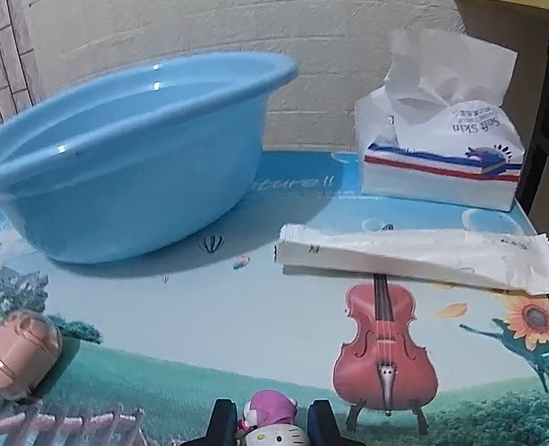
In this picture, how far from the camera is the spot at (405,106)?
26.1 cm

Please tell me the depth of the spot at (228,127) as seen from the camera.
19.5 cm

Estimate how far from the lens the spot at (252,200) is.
27.2 cm

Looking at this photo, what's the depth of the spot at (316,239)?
19.5 cm

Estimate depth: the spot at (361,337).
16.1 cm

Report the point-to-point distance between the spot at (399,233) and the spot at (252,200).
11.4 cm

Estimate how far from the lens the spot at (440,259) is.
18.4 cm

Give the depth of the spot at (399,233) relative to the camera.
19.7 cm

